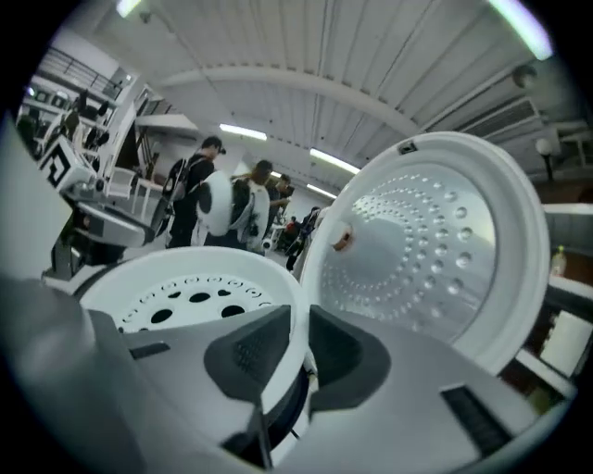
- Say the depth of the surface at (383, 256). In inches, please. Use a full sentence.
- The estimated depth of the surface at (383, 256) from the camera is 5.2 in.
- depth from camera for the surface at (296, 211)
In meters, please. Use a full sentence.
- From the viewpoint of this photo, the surface at (296, 211) is 5.429 m away.
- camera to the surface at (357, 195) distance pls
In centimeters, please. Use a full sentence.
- In this image, the depth of the surface at (357, 195) is roughly 20.9 cm.
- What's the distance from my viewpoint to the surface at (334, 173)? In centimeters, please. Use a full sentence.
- In this image, the depth of the surface at (334, 173) is roughly 384.7 cm.
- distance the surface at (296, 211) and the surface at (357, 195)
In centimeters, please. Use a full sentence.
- The direct distance between the surface at (296, 211) and the surface at (357, 195) works out to 532.0 cm.
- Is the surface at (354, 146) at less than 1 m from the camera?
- no
